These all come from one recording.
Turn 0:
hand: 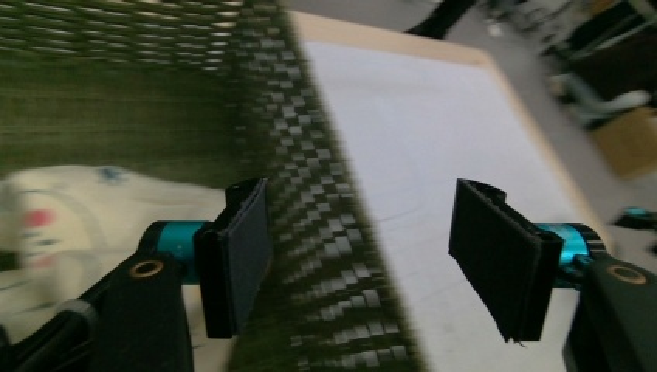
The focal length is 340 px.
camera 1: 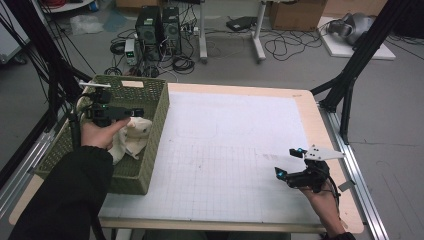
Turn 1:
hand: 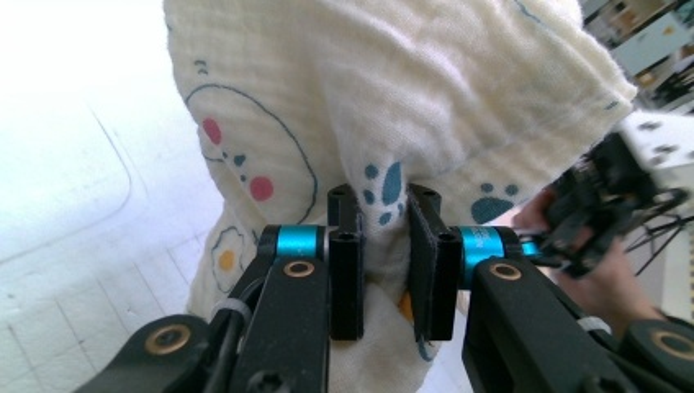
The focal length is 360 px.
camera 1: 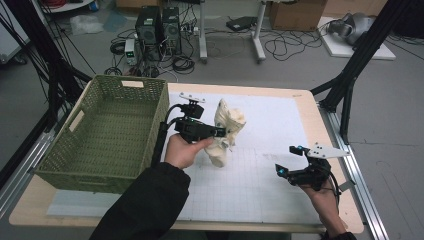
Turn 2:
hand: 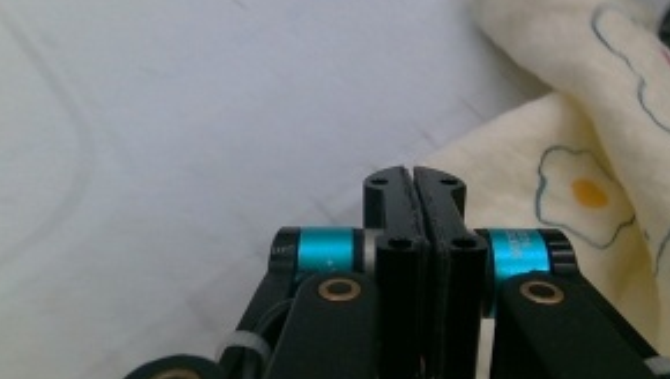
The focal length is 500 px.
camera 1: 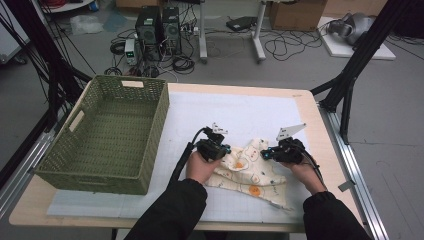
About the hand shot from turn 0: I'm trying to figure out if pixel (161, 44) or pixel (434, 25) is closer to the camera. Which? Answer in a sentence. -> Looking at pixel (161, 44) and pixel (434, 25), what sits nearer the lens is pixel (161, 44).
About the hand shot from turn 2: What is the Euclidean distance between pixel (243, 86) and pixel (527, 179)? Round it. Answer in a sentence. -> The Euclidean distance from pixel (243, 86) to pixel (527, 179) measures 8cm.
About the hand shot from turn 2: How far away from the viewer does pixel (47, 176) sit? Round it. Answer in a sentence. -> From where the picture was taken, pixel (47, 176) is about 13cm away.
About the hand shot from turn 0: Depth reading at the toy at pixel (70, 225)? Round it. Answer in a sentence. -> Relative to the camera, the toy at pixel (70, 225) sits at a depth of 19cm.
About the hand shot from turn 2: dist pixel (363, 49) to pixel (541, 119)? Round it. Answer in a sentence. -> Taking depth into account, pixel (363, 49) and pixel (541, 119) are 6cm apart.
